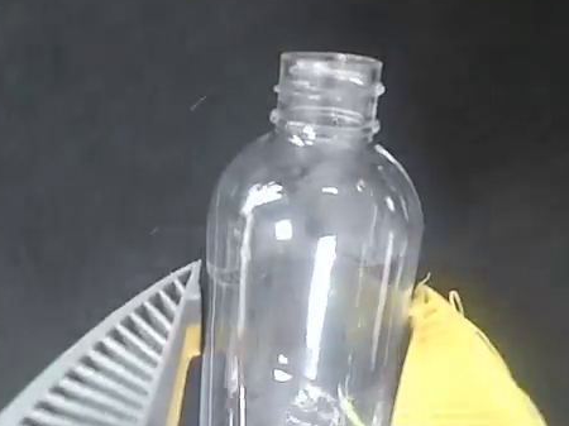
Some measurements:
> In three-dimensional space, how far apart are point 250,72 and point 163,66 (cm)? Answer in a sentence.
A string stretched from point 250,72 to point 163,66 would measure 2.4 cm.
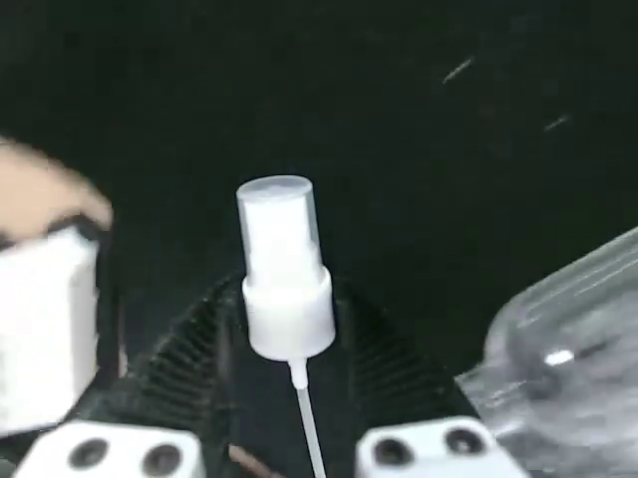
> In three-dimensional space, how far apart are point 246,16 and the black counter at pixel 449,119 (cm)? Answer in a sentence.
A string stretched from point 246,16 to the black counter at pixel 449,119 would measure 5.5 cm.
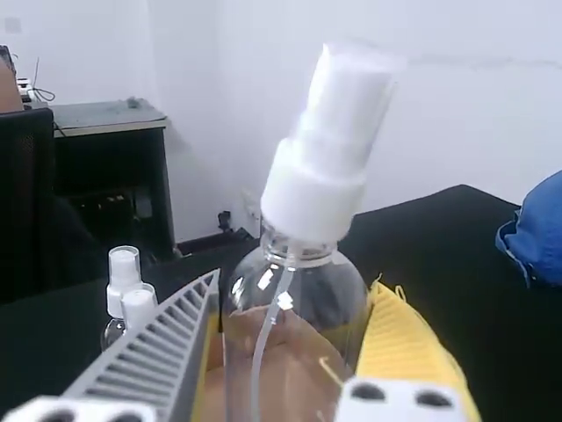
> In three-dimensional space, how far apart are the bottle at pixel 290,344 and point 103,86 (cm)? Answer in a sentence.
A string stretched from the bottle at pixel 290,344 to point 103,86 would measure 168.7 cm.
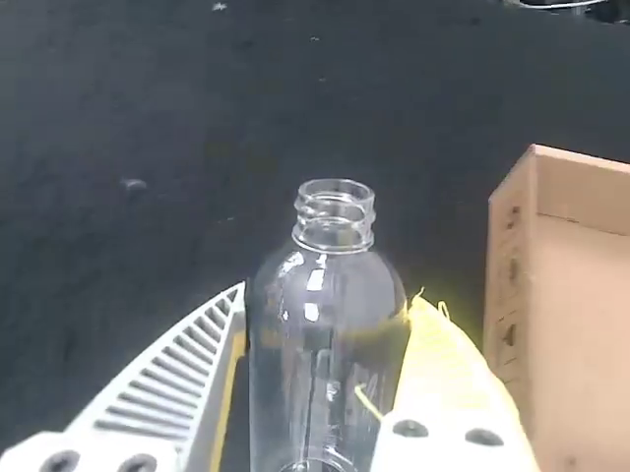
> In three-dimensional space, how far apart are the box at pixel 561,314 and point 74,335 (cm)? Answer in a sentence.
A string stretched from the box at pixel 561,314 to point 74,335 would measure 25.5 cm.
